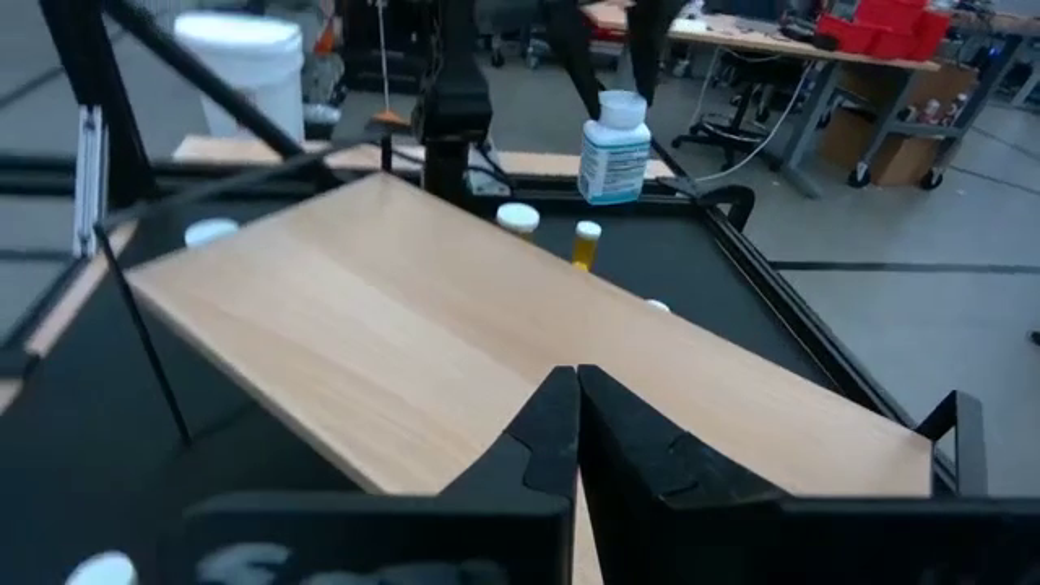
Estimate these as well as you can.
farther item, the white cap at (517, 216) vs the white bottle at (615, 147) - the white cap
